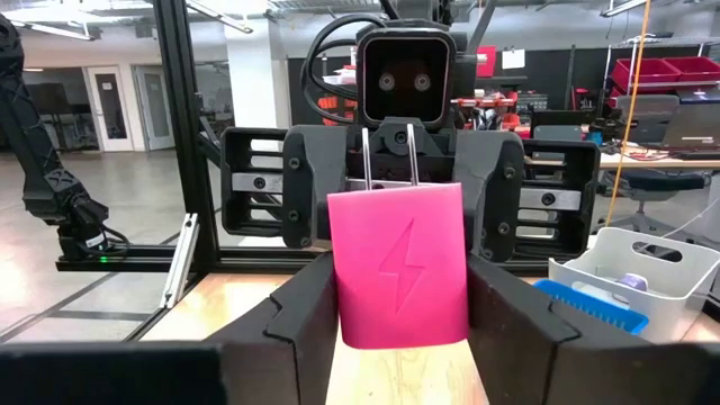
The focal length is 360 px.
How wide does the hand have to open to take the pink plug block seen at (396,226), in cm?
Probably around 3.1 centimetres.
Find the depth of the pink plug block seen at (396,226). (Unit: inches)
That's 3.4 inches.
